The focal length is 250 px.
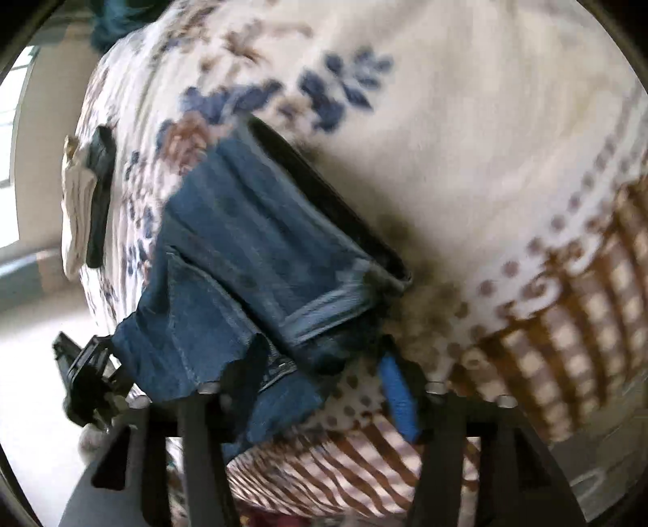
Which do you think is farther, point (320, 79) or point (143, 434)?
point (320, 79)

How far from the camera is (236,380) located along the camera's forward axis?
81 mm

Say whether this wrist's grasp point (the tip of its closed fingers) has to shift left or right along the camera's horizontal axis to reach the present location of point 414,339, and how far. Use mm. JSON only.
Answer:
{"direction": "right", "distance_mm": 49}

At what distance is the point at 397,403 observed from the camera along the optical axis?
80mm

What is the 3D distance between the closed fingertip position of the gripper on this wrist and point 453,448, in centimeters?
9.0

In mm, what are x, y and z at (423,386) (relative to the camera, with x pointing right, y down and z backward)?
(35, 38, -75)

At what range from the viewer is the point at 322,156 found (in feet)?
0.428

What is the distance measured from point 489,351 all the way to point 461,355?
0.053 feet

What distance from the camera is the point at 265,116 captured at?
0.148 metres

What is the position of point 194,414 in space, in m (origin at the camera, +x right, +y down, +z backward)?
(-0.040, 0.043, -0.061)

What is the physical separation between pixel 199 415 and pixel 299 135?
151 mm

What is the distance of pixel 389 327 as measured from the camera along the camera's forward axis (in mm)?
133

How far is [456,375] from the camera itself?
0.117 meters

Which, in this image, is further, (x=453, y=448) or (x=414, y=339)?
(x=414, y=339)

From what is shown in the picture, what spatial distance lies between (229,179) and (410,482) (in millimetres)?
248

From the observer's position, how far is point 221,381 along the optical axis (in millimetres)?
79

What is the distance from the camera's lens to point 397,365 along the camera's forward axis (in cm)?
9.0

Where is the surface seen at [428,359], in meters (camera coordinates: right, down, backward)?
(0.059, 0.046, -0.125)

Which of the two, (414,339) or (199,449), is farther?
(414,339)

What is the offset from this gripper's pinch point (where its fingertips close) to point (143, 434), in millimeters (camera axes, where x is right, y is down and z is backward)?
(-55, 12, 80)

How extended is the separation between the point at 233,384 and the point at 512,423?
0.095m

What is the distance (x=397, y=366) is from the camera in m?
0.090

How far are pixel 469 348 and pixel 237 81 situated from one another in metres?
0.267

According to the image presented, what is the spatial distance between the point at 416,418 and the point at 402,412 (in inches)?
0.42
